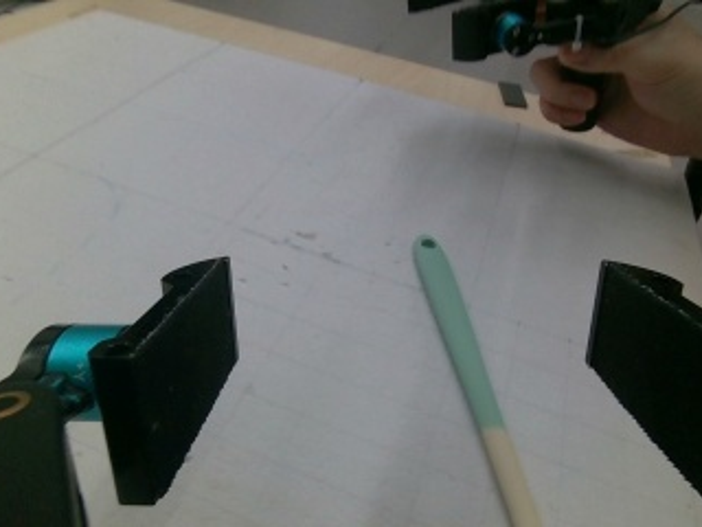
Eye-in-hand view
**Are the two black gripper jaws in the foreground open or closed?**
Open, spread apart

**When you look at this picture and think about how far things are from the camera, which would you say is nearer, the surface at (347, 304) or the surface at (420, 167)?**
surface at (347, 304)

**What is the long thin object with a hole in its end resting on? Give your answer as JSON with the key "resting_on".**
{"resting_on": "a whitish flat surface with faint lines and marks"}

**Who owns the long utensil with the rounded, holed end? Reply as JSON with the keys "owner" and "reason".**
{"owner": null, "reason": "The photo can't show who it belongs to."}

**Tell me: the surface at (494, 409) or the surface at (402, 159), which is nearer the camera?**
surface at (494, 409)

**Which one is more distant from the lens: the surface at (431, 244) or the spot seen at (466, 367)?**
surface at (431, 244)

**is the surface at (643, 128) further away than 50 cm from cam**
no

